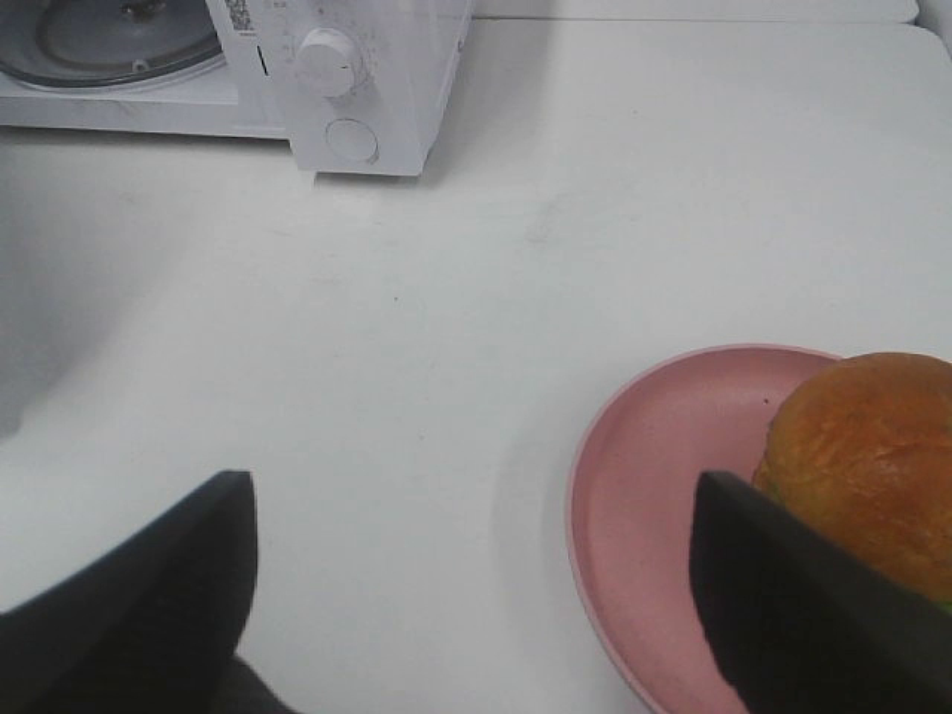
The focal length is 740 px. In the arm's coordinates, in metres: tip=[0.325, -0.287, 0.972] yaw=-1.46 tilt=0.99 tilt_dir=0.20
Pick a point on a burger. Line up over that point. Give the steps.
Burger: at (870, 452)
Spot straight below the gripper: below the image
Error right in the image ~ 0.134 m
Error up in the image ~ 0.079 m
Image right, in the arm's axes = (cos(yaw), sin(yaw)) = (cos(-1.46), sin(-1.46)) = (0.111, -0.994)
Image up, in the arm's axes = (-sin(yaw), cos(yaw)) = (0.994, 0.111)
Move = error right * image right + error up * image up = 0.134 * (0.111, -0.994) + 0.079 * (0.994, 0.111) = (0.093, -0.124) m
Goal = tip + move = (0.325, -0.287) + (0.093, -0.124) = (0.418, -0.411) m
Distance to move = sqrt(0.093**2 + (-0.124)**2) = 0.155 m
Lined up before moving (within 0.02 m)? 0.155 >= 0.02, so no
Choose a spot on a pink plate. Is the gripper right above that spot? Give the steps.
Pink plate: at (656, 491)
Spot straight below the gripper: below the image
Error right in the image ~ 0.066 m
Error up in the image ~ 0.101 m
Image right, in the arm's axes = (cos(yaw), sin(yaw)) = (cos(-1.46), sin(-1.46)) = (0.111, -0.994)
Image up, in the arm's axes = (-sin(yaw), cos(yaw)) = (0.994, 0.111)
Move = error right * image right + error up * image up = 0.066 * (0.111, -0.994) + 0.101 * (0.994, 0.111) = (0.108, -0.054) m
Goal = tip + move = (0.325, -0.287) + (0.108, -0.054) = (0.433, -0.341) m
Distance to move = sqrt(0.108**2 + (-0.054)**2) = 0.121 m
Lined up (within 0.02 m)? 0.121 >= 0.02, so no
